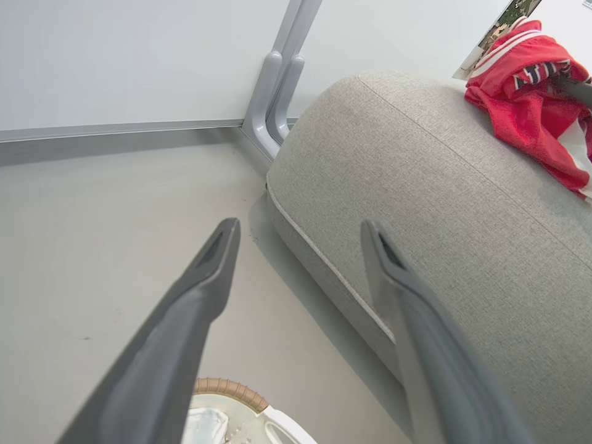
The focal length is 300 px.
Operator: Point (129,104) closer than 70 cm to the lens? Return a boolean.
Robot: True
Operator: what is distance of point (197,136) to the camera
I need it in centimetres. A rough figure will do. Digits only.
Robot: 67
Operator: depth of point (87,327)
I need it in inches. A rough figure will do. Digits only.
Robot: 14
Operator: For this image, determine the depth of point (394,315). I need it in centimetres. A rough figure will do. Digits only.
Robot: 8
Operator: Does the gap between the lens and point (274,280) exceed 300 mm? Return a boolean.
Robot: True
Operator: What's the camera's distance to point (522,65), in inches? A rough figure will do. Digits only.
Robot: 12
